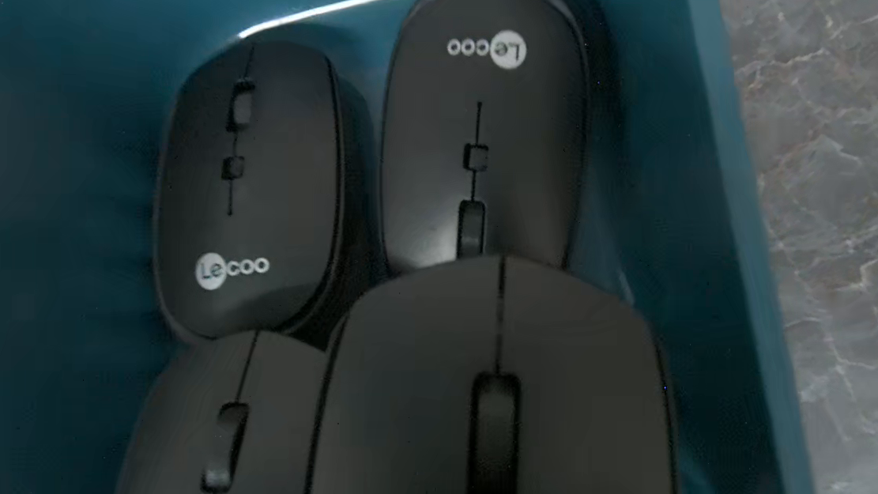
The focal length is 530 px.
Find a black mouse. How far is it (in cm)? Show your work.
Location: (497, 62)
Edges: (385, 107), (586, 130)
Apparent size = √((586 − 385)² + (130 − 107)²) = 202 px
Physical size ≈ 5.4 cm
Distance = focal length × physical size ÷ apparent size = 530 × 5.4 ÷ 202 = 14.2 cm
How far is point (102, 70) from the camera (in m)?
0.146
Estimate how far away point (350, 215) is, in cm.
14.8
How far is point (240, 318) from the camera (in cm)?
13.8
